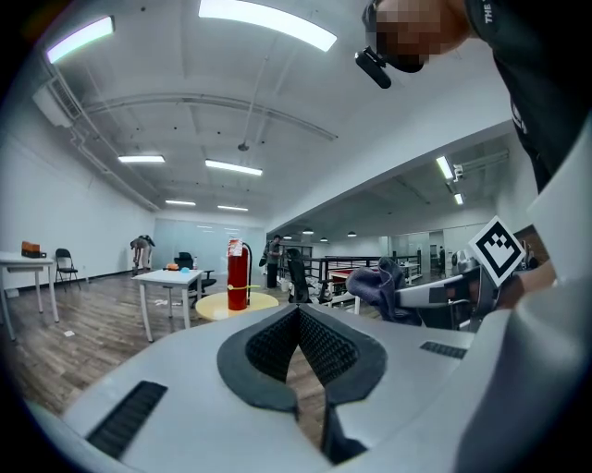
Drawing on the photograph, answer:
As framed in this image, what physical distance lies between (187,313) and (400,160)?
9.924ft

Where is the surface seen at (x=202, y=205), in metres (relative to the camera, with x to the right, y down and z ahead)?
(-4.371, -1.438, 5.686)

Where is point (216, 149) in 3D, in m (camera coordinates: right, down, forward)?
(-2.104, -2.311, 3.050)

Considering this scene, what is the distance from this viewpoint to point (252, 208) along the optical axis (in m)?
6.732

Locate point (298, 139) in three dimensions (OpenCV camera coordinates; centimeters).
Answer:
(3.6, -226.7, 289.8)

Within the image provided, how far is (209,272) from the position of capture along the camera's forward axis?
9.019 ft

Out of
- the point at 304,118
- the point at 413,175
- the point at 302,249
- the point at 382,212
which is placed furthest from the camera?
the point at 302,249

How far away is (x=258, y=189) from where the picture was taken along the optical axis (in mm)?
5589

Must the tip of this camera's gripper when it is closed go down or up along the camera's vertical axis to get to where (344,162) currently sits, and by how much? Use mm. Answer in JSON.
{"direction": "up", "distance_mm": 1418}

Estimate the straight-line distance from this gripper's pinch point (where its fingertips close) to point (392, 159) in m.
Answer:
2.123

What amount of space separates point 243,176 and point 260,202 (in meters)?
2.286

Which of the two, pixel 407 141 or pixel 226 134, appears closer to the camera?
pixel 407 141

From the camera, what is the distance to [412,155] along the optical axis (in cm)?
123.5

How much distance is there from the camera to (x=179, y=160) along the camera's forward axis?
3.206m

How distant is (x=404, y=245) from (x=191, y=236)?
10579 millimetres

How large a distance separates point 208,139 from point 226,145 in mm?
461

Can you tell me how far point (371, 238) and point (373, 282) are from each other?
8.482 metres

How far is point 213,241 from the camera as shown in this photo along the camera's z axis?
5.811 m

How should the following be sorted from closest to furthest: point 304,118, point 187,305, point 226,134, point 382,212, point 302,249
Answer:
1. point 187,305
2. point 304,118
3. point 226,134
4. point 382,212
5. point 302,249

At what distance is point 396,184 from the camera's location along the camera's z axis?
3992 millimetres

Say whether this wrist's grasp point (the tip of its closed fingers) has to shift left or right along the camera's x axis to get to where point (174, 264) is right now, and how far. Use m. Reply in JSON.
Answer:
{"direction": "left", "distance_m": 1.798}

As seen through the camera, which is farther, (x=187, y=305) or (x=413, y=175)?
(x=413, y=175)

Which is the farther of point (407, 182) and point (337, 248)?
point (337, 248)

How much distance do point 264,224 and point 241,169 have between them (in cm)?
434.1

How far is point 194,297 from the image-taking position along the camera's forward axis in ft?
7.861

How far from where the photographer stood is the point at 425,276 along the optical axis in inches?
210.86

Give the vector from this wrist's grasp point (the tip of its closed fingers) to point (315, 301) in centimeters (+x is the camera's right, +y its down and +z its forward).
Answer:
(25.0, 83.0, 167.6)
